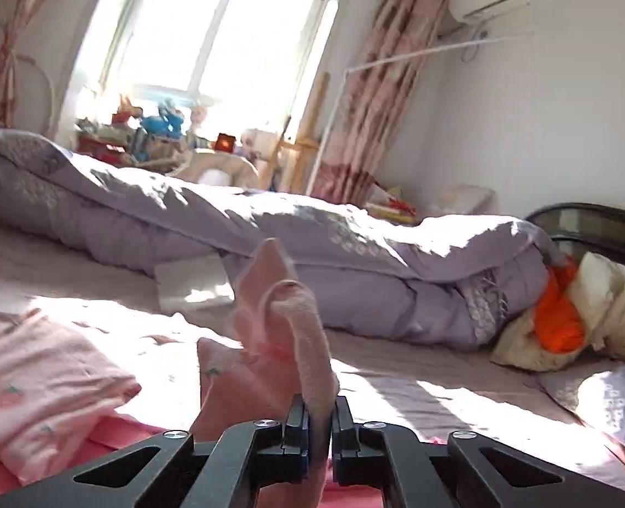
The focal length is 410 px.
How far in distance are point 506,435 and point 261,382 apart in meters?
0.515

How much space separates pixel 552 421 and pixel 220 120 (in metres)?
2.926

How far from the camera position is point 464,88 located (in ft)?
7.571

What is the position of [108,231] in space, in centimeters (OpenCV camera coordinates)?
(-44.5, -6.1, 82.5)

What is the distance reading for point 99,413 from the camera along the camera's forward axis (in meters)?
0.298

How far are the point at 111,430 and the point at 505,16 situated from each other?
103.14 inches

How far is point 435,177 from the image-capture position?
2.433 meters

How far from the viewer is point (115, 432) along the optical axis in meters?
0.312

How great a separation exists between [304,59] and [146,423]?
3.015 metres

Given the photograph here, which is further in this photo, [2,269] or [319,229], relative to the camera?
[319,229]

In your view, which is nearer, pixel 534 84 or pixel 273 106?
pixel 534 84

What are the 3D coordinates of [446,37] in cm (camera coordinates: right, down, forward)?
(81.3, -137.5, 222.3)

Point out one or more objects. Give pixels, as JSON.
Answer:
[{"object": "soft pale-pink cotton garment", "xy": [289, 326]}]

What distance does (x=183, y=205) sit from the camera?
86.7cm

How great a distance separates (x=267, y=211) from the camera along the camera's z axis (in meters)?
0.913

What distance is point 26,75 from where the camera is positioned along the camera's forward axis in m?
1.894

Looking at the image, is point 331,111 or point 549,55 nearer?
point 549,55

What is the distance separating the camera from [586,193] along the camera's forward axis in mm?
1279
